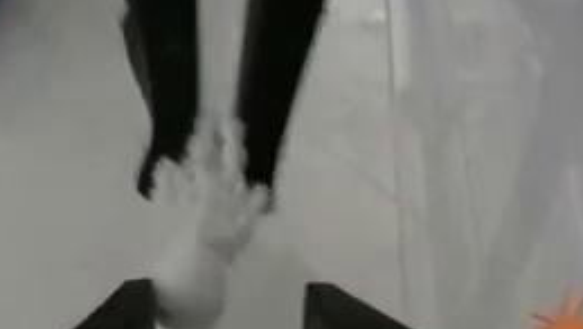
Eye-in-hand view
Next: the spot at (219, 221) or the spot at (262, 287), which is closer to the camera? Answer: spot at (219, 221)
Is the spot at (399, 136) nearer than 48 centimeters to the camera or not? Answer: Yep
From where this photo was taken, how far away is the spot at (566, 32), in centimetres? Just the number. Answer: 34.0
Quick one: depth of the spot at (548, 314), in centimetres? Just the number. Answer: 24.7
